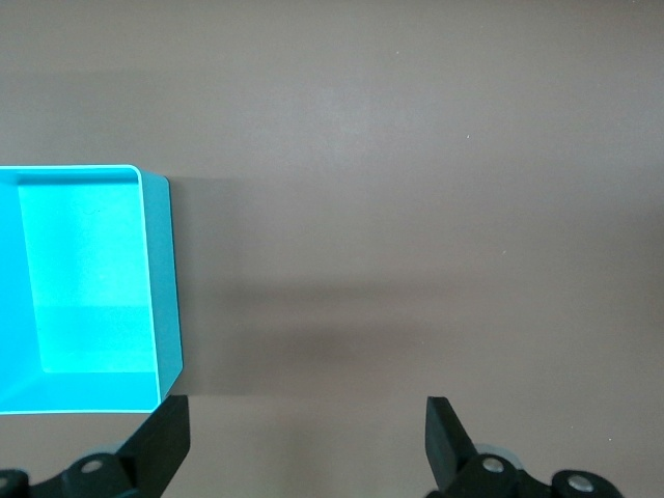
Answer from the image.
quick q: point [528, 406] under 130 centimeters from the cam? Yes.
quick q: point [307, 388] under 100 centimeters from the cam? Yes.
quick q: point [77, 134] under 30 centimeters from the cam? No.
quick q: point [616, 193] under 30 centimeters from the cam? No.
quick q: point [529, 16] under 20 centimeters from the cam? No.
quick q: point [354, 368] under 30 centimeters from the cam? No.
